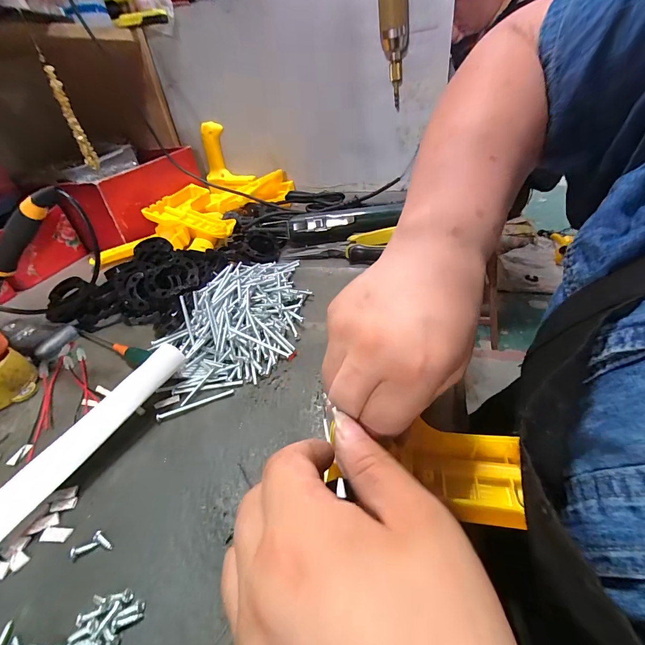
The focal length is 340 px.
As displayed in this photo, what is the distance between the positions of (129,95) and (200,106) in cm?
16.9

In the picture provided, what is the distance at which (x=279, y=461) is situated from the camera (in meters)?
0.139

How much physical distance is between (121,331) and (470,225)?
1.209ft

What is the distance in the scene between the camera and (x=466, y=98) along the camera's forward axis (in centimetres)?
23.3

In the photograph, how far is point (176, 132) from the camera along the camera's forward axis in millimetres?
709

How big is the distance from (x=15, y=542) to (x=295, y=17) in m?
0.840

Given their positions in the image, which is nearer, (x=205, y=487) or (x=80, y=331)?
(x=205, y=487)

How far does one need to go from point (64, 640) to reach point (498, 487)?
23.7cm

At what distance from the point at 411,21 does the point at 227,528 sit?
2.353ft

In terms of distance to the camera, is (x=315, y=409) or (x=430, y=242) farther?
(x=315, y=409)

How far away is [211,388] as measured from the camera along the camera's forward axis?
0.943 ft

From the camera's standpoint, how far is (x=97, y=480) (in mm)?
234

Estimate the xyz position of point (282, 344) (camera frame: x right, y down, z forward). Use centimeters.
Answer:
(-3.7, 2.0, 31.1)

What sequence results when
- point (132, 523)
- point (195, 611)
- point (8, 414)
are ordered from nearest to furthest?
1. point (195, 611)
2. point (132, 523)
3. point (8, 414)

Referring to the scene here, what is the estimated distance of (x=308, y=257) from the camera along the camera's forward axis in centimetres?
47.2

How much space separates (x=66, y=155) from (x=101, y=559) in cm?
77.2

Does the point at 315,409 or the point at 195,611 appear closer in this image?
the point at 195,611

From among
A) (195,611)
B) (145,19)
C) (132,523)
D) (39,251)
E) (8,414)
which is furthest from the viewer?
(145,19)

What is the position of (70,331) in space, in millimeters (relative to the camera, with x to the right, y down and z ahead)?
(-287, 11, 385)

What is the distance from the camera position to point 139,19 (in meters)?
0.589

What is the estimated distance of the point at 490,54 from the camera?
9.58 inches

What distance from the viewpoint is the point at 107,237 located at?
1.841 ft

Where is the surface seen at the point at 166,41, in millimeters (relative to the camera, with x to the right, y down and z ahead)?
(-288, -518, 621)
